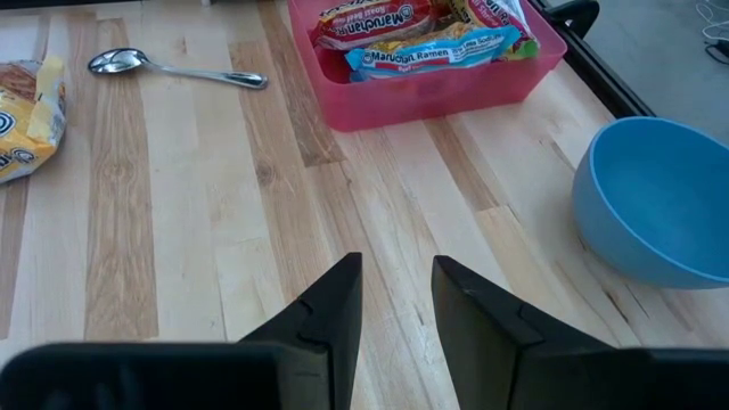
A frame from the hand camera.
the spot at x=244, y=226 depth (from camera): 0.304 metres
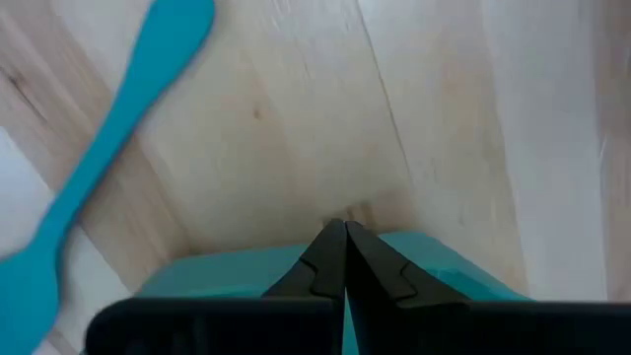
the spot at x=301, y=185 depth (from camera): 0.135 metres
